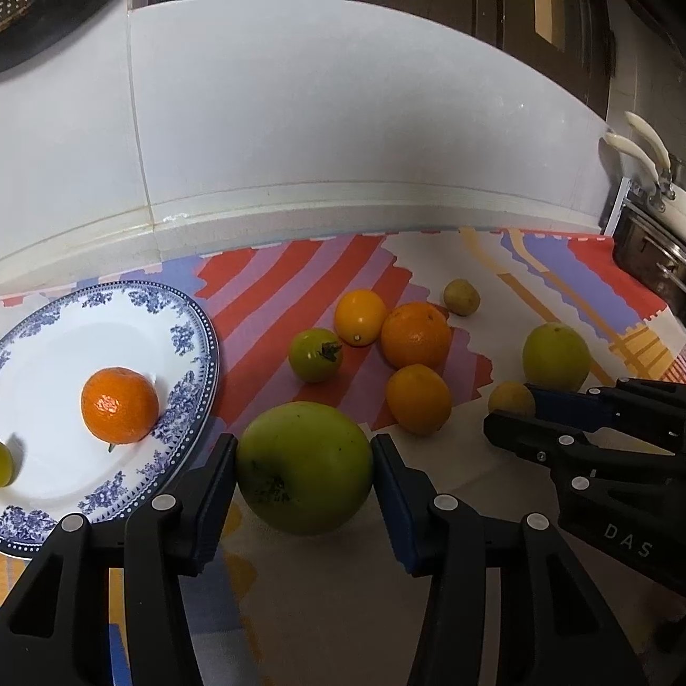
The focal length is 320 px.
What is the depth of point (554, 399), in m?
0.131
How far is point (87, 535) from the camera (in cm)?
5.9
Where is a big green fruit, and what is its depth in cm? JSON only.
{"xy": [303, 458], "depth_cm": 9.7}
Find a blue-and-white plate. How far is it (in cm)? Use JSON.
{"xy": [45, 441], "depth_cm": 14.4}
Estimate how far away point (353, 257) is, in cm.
28.0
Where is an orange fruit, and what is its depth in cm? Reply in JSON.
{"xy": [118, 399], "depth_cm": 13.1}
